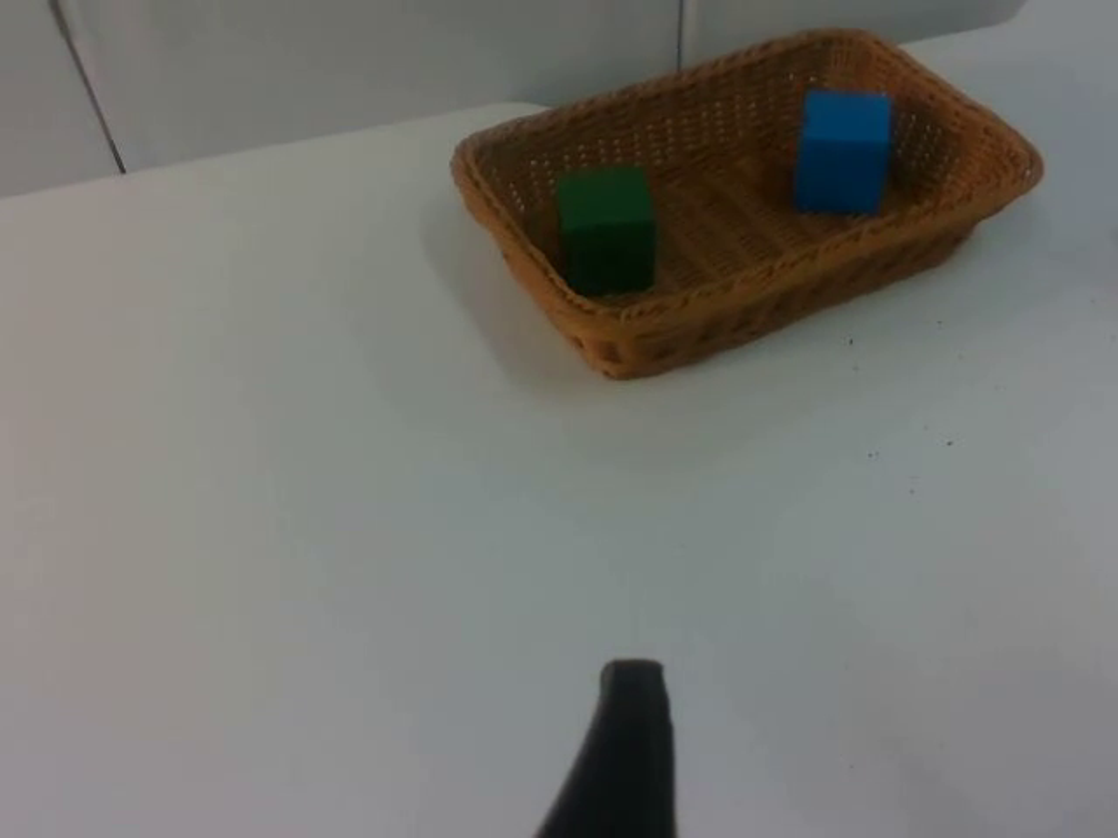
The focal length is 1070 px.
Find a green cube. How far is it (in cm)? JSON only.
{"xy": [607, 229], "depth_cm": 56.7}
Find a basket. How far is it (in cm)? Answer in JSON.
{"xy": [769, 297], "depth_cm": 55.1}
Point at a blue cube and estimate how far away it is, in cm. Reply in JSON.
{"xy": [842, 152], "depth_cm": 61.4}
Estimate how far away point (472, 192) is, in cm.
58.1
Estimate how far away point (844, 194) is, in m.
0.635
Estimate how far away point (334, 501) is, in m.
0.526
